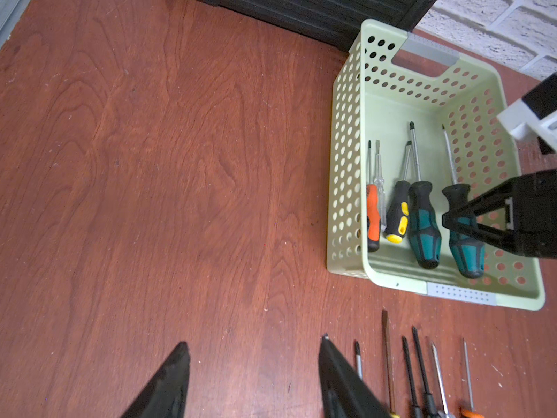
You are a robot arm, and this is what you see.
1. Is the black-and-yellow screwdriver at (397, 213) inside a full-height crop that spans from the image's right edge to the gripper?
yes
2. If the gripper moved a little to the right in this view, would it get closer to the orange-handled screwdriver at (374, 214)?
yes
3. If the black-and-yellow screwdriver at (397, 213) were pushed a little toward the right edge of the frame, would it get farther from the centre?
yes
